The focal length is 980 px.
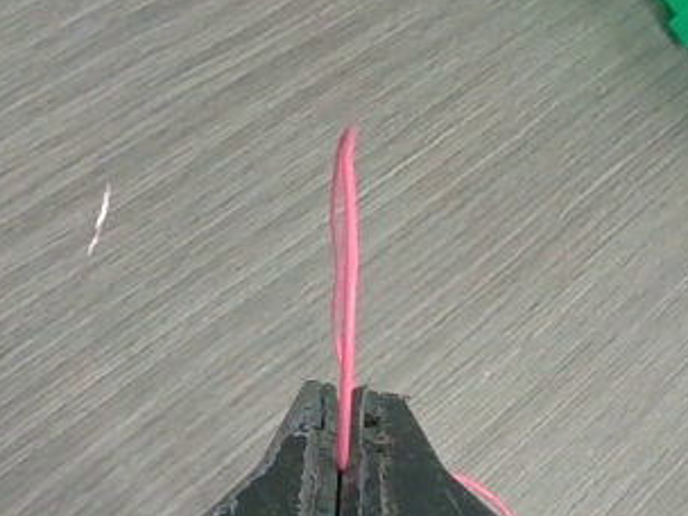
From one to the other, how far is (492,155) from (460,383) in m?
0.09

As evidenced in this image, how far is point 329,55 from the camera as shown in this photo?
0.38 metres

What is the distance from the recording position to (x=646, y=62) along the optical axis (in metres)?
0.42

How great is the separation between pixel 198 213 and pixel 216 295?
0.098 ft

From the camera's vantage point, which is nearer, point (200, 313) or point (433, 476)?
point (433, 476)

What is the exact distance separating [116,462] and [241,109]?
134 millimetres

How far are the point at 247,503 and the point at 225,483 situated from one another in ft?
0.76

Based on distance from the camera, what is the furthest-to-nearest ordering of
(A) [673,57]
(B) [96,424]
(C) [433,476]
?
(A) [673,57], (B) [96,424], (C) [433,476]

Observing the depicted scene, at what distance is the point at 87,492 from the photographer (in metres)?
0.31

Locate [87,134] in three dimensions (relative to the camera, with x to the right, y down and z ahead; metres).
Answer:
(-0.088, -0.042, 0.341)

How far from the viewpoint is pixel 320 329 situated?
1.129ft

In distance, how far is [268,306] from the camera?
341 mm

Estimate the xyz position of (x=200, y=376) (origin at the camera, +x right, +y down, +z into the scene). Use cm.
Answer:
(-4.8, 4.0, 32.7)

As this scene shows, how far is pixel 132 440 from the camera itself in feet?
1.03

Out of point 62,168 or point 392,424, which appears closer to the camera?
point 392,424

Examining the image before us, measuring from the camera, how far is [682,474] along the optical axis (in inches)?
14.50

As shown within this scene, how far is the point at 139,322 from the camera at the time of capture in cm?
32.7
